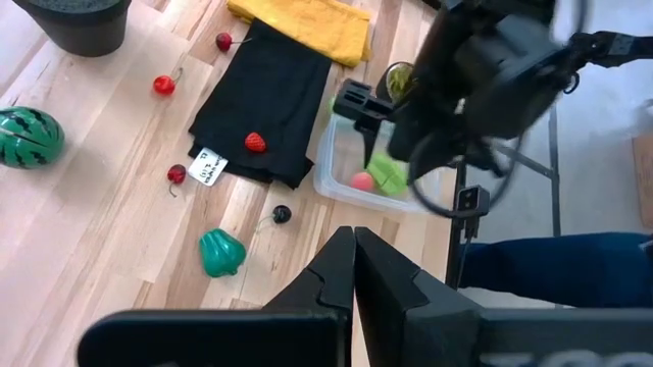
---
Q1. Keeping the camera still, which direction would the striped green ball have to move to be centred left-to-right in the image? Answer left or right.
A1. right

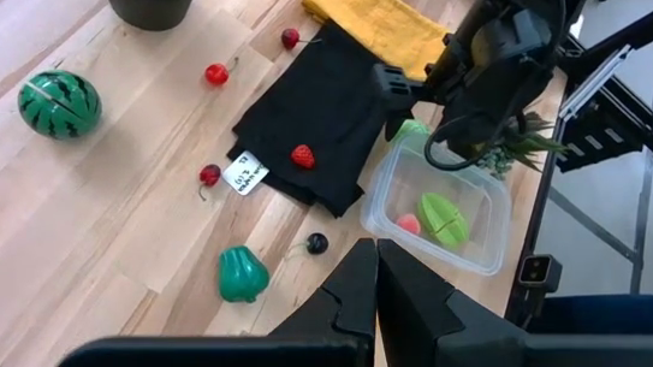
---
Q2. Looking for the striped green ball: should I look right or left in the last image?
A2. left

